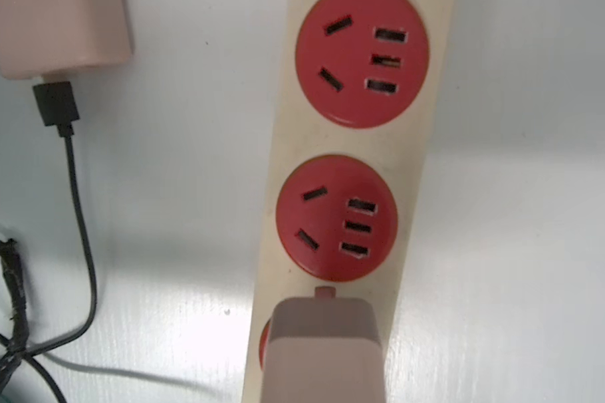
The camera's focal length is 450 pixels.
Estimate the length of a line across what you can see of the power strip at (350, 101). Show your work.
Real size ≈ 4.5 cm
Endpoints: (279, 92), (434, 112)
Size in pixels = sqrt((434 - 279)^2 + (112 - 92)^2) = 156 px
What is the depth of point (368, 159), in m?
0.130
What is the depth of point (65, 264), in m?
0.194
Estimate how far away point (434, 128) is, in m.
0.153
